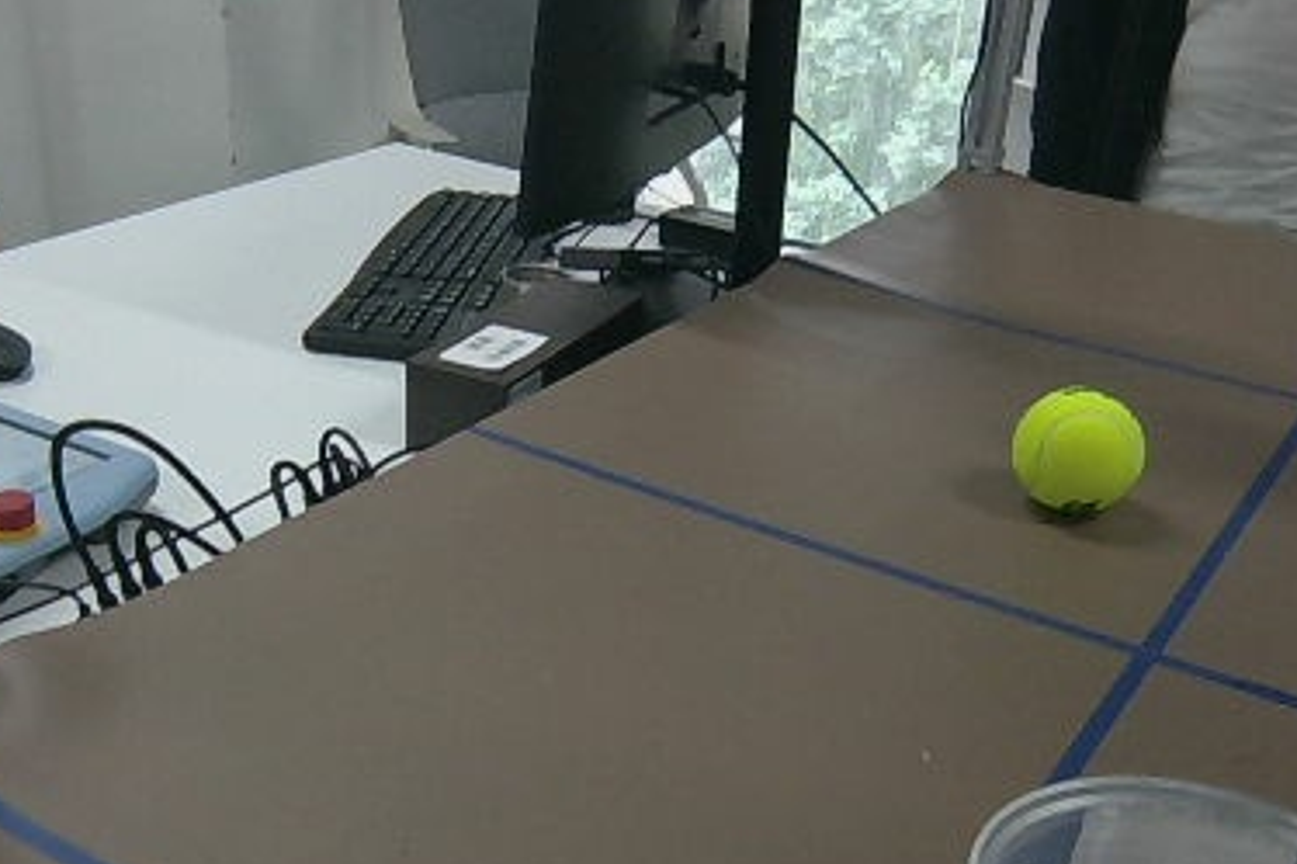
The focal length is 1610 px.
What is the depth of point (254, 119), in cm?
242.8
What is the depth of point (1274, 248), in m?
1.344
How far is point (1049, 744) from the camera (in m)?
0.687
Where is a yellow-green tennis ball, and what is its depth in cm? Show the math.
Pixel: (1080, 442)
Edge pixels: (1023, 486), (1132, 413)
Span in pixels = √((1132 - 1023)² + (486 - 413)²) = 131 px
True span ≈ 6.9 cm
Depth = focal length × true span / span in pixels = 1610 × 6.9 / 131 = 84.8 cm
